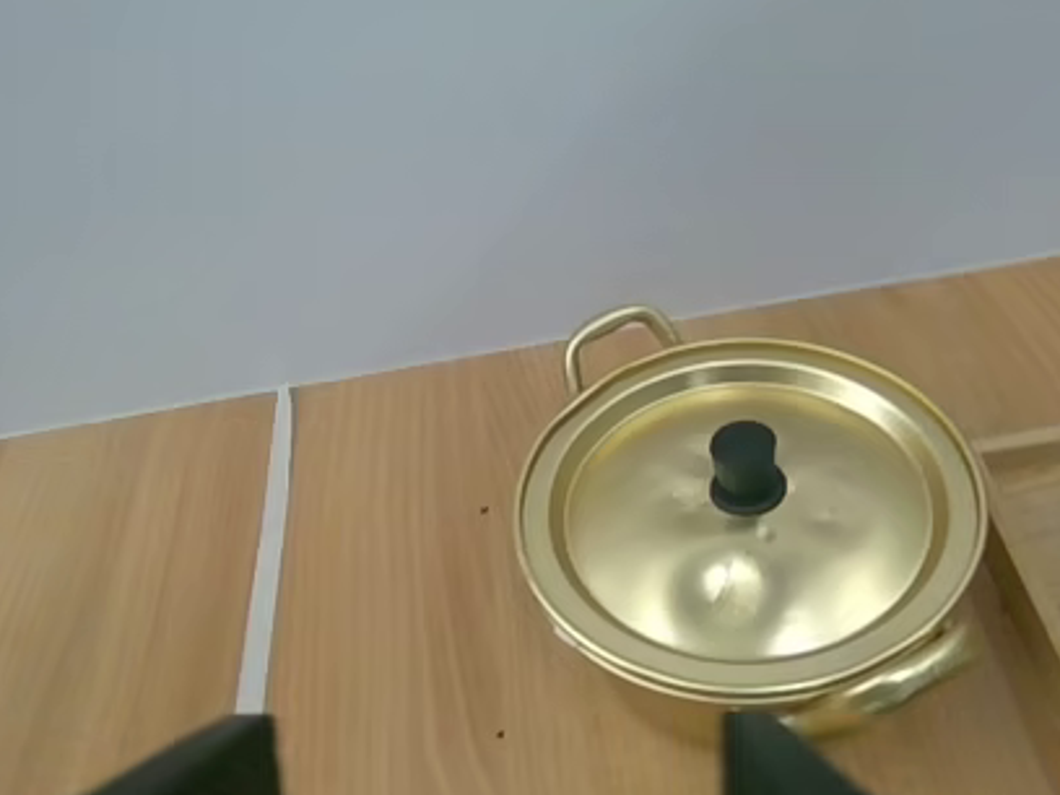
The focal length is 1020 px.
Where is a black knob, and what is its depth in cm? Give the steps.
Location: (744, 468)
Opposite edges: (748, 422), (748, 515)
Size in pixels = 515 - 422 = 93 px
Actual size ≈ 3.3 cm
Depth = focal length × actual size / size in pixels = 1020 × 3.3 / 93 = 36.2 cm
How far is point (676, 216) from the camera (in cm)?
51.2
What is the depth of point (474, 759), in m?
0.394
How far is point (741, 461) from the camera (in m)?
0.346
